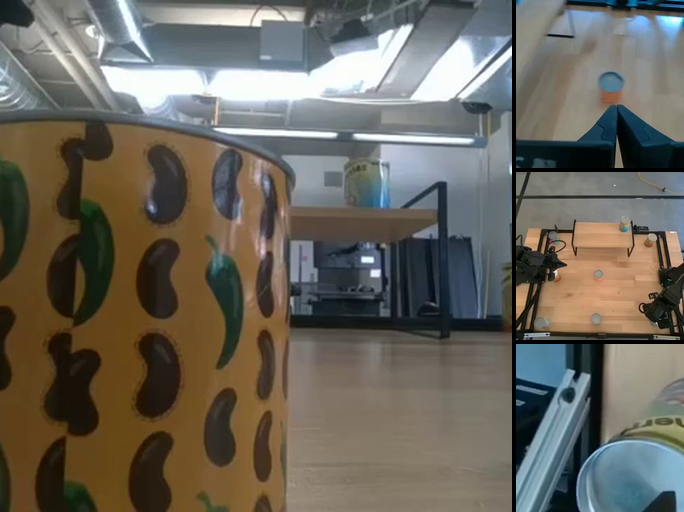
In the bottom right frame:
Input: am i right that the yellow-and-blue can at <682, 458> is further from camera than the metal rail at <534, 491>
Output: no
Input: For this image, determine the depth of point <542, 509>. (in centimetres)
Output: 23.9 cm
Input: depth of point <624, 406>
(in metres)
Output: 0.253 m
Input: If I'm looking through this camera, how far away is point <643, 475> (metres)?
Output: 0.145 m
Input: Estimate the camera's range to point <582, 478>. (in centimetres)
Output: 15.9 cm
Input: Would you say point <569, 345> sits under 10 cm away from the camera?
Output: no
